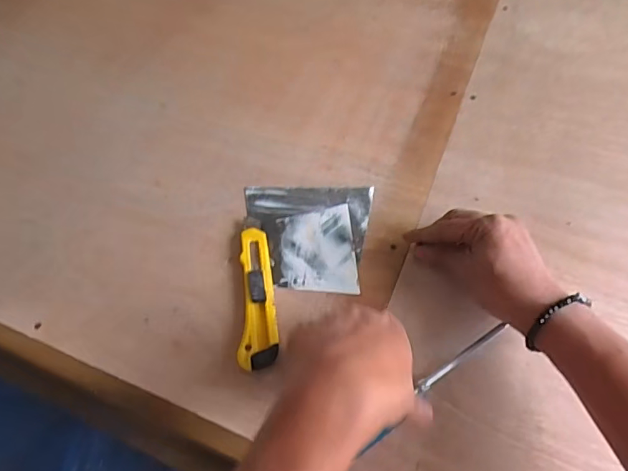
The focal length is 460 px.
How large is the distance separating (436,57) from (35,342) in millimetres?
585

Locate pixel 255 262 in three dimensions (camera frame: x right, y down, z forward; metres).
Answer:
(-0.059, 0.028, 0.470)

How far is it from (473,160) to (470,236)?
0.166 metres

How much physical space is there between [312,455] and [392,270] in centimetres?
26.1

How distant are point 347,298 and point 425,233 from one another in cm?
9.9

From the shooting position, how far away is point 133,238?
503 mm

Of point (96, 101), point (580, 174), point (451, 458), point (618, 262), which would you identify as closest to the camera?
point (451, 458)

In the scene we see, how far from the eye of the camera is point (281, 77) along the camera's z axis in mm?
628

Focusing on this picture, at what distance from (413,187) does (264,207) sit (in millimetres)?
171

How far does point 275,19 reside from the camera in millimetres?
683

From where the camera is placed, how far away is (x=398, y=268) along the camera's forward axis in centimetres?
47.4

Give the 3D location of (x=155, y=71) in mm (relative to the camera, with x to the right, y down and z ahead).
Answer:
(-213, -221, 622)

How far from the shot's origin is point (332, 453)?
0.240 m

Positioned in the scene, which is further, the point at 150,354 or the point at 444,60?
the point at 444,60

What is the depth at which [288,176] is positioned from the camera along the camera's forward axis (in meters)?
0.543

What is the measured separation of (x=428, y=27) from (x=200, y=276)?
0.489m

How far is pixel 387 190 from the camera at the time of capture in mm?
526

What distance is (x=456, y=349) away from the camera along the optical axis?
0.418 m

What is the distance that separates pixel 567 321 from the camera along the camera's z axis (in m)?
0.344

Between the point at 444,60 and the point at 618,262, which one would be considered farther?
the point at 444,60

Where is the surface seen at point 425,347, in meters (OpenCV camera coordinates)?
(0.102, 0.102, 0.423)

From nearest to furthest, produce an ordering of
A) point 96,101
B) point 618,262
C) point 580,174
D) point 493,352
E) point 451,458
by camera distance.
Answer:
point 451,458 → point 493,352 → point 618,262 → point 580,174 → point 96,101
